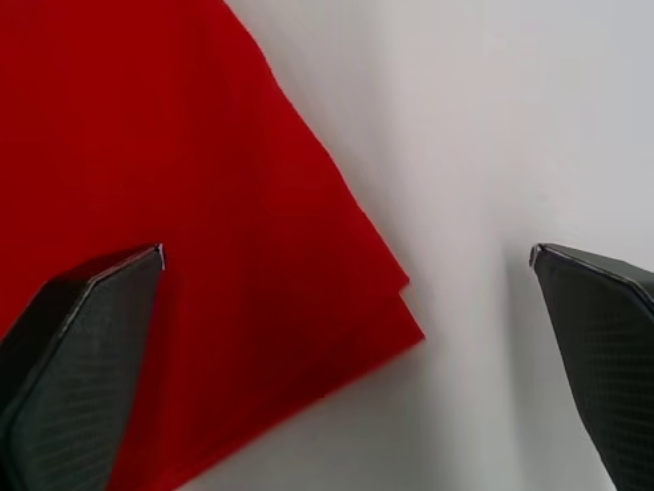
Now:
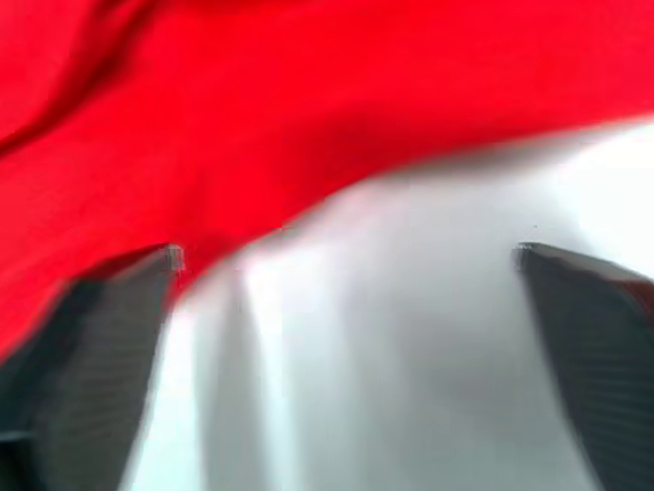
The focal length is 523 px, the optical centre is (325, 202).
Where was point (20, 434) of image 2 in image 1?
on the gripper
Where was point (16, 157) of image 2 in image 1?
out of view
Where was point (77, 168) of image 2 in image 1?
out of view
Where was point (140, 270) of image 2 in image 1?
on the gripper
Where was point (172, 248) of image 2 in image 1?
on the gripper
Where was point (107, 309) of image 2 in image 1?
on the gripper
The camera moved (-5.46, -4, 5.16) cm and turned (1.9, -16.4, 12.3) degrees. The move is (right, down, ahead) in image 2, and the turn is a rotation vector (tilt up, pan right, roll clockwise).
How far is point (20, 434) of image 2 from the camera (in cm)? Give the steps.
Same point in image 1: it moves with the camera, so can't triangulate
Depth by eye: about 5.6 cm
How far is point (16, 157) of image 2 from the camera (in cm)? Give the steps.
Same point in image 1: out of view, so can't triangulate
Depth by eye: about 15.2 cm
